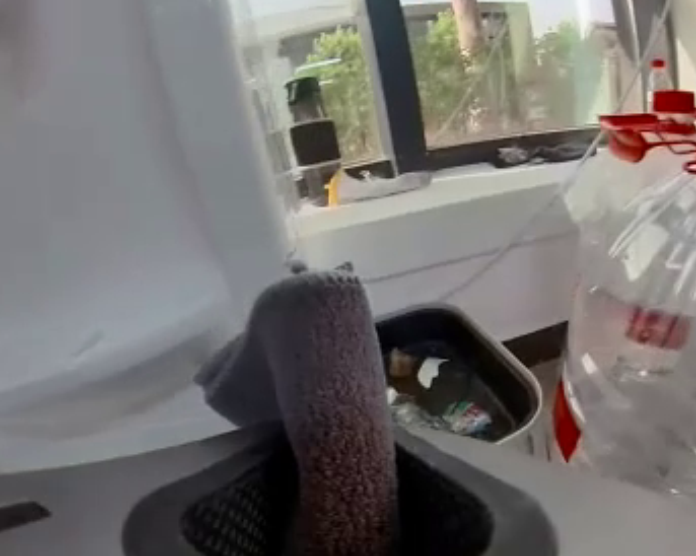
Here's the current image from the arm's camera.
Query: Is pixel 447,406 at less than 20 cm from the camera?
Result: no
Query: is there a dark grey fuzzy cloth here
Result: yes
